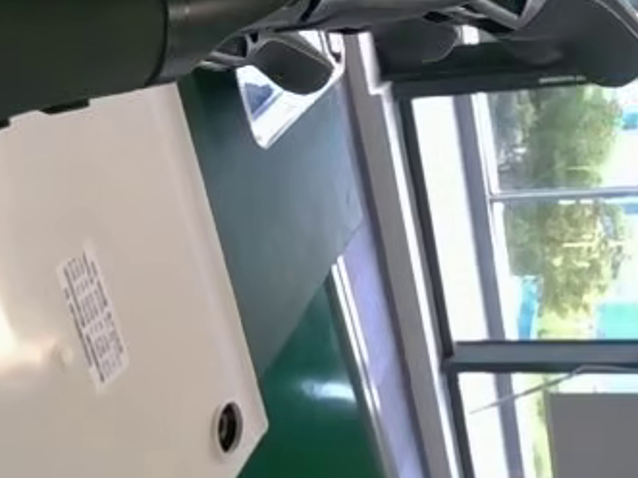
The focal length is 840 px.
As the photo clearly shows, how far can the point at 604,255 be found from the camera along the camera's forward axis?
311.5 cm

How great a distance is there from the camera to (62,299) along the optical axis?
37.1 centimetres

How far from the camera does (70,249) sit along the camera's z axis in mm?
376

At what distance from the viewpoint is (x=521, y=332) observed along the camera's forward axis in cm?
341.7

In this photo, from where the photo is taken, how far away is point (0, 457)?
0.33m

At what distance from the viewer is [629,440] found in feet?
10.40

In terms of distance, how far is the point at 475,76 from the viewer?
2948mm

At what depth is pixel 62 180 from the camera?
1.227 ft

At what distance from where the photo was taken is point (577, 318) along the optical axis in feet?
10.78
